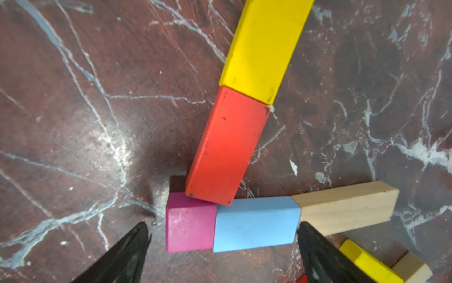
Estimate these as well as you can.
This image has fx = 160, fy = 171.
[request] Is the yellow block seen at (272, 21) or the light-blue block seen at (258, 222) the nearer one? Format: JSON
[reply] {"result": "yellow block"}
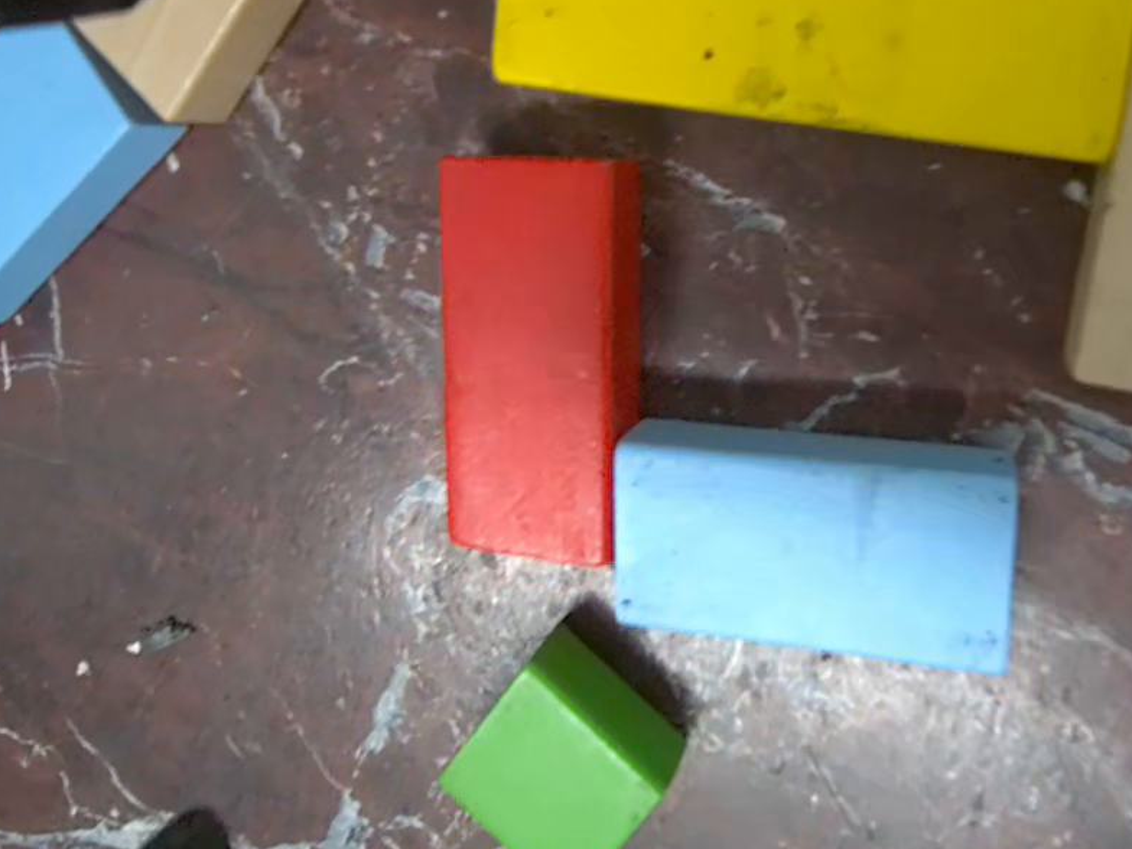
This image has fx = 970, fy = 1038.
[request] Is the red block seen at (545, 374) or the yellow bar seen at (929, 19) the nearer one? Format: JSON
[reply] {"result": "yellow bar"}
